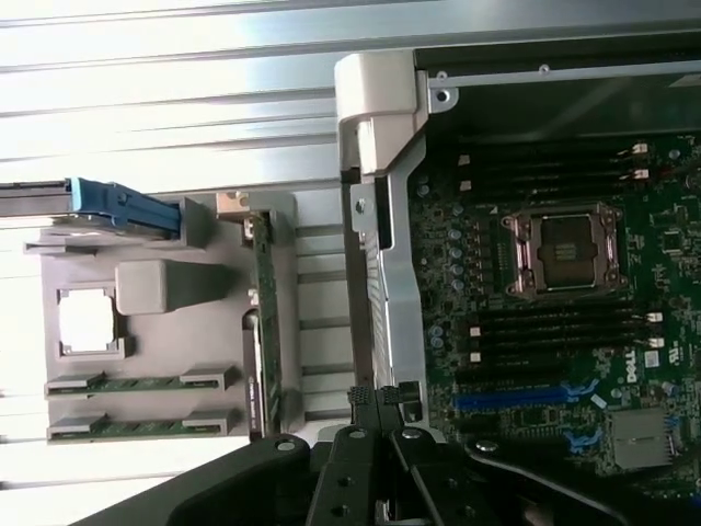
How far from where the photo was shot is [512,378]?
354 mm

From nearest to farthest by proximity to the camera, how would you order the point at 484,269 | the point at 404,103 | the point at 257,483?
1. the point at 257,483
2. the point at 404,103
3. the point at 484,269

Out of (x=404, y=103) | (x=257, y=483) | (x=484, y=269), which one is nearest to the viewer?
(x=257, y=483)

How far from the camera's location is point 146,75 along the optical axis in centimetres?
37.2

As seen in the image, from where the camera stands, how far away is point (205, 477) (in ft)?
0.28

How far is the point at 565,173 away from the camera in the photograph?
354 mm

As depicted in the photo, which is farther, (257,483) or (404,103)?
(404,103)

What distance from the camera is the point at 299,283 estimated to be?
1.224ft

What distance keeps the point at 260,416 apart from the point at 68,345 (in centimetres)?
18.4

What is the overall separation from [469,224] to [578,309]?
0.376 feet

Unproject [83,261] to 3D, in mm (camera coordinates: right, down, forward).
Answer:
(-225, -6, 362)

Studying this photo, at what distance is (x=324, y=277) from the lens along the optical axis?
0.37 metres

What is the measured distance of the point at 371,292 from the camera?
1.000 ft

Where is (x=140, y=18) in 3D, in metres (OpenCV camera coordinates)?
(-0.182, -0.219, 0.372)

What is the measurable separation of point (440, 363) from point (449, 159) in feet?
0.55

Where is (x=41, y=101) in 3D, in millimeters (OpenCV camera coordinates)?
(-268, -146, 371)

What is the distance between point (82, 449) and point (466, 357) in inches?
13.28

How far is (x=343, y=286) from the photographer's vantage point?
0.37 meters

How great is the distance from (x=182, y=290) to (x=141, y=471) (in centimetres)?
21.2

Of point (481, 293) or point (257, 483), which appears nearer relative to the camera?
point (257, 483)

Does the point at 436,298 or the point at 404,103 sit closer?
the point at 404,103

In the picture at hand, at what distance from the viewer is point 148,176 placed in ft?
1.22
